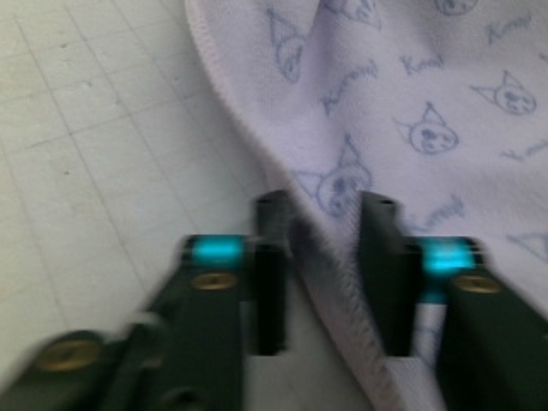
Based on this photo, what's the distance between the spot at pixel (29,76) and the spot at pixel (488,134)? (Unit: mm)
179
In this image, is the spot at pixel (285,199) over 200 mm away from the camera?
no
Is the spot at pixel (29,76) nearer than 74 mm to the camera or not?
no
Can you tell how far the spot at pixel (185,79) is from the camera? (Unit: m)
0.150
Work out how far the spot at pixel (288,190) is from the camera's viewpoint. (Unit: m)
0.102
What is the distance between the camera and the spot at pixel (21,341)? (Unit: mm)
93
